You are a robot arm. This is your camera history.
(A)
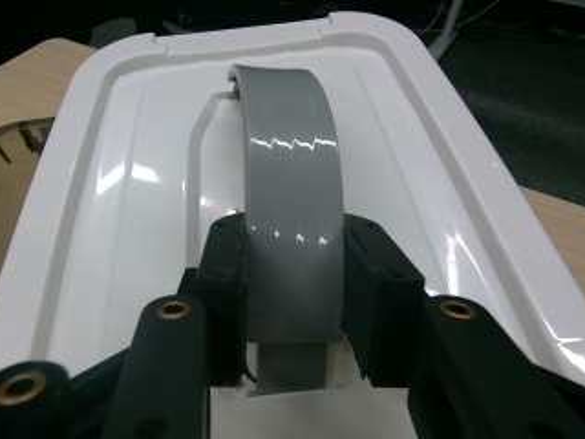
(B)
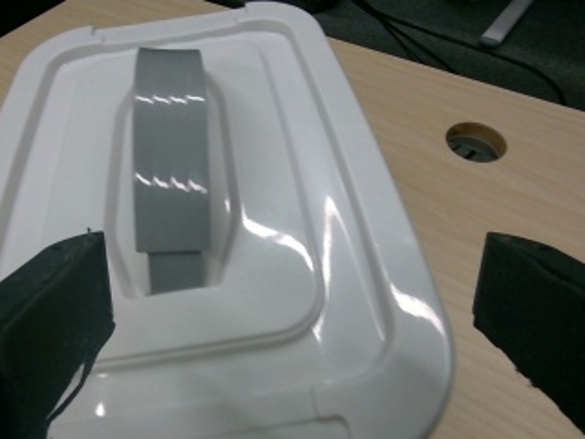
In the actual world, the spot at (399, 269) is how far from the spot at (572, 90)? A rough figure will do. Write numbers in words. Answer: one hundred fifty-nine centimetres
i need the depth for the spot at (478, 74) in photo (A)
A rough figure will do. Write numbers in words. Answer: one hundred seventy-two centimetres
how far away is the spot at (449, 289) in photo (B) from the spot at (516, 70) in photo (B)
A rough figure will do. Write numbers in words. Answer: one hundred forty-six centimetres
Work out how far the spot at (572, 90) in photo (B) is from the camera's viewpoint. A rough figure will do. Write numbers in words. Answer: one hundred thirty-nine centimetres
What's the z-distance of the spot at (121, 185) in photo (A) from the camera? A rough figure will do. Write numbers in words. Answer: fifteen centimetres
